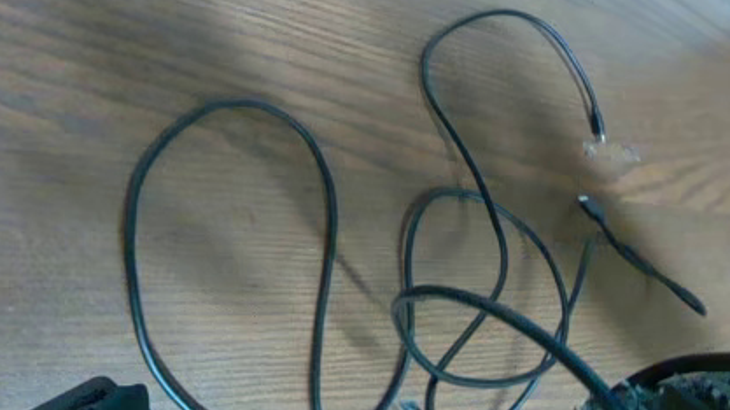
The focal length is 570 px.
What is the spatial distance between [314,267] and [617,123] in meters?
0.342

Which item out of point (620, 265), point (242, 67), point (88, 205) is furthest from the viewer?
point (620, 265)

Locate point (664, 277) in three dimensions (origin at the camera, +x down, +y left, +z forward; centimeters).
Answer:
(6.6, -27.3, 49.8)

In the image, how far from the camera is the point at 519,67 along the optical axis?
0.463 m

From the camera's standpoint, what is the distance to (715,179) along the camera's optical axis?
23.08 inches

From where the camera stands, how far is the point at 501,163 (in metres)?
0.426

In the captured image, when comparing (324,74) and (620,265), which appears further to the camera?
(620,265)

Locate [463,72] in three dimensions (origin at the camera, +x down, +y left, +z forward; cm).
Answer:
(-10.0, -7.5, 42.8)

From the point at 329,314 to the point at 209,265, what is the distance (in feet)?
0.240

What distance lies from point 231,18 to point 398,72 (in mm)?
116

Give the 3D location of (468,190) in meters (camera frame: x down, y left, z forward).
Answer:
(-0.011, -0.074, 0.402)

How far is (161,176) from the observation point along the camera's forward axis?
29.8 centimetres

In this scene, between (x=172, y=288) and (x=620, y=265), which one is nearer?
(x=172, y=288)

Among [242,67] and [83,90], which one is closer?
[83,90]

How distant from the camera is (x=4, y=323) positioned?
25.1 cm

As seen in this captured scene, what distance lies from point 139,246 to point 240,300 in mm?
57

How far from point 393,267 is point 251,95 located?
0.438 ft

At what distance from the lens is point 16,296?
0.255m

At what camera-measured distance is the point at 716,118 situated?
2.038 feet

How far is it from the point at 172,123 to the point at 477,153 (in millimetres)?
213

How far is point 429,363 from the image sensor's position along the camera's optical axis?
353 mm

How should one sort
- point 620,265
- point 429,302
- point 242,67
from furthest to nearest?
point 620,265
point 429,302
point 242,67

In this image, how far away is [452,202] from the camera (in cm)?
39.3
